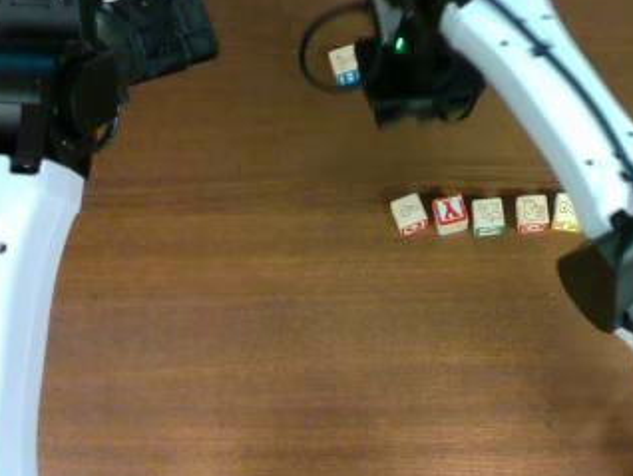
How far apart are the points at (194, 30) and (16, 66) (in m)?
0.21
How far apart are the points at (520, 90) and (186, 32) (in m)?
0.23
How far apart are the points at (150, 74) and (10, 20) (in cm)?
14.1
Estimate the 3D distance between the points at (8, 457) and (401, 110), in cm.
41.5
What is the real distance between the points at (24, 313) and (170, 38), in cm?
24.1
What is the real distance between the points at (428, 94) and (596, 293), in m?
0.22
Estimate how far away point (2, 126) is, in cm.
41.6
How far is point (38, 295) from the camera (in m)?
0.43
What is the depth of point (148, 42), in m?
0.60
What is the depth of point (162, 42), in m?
0.60
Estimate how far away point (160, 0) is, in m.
0.60
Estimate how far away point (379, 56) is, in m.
0.75
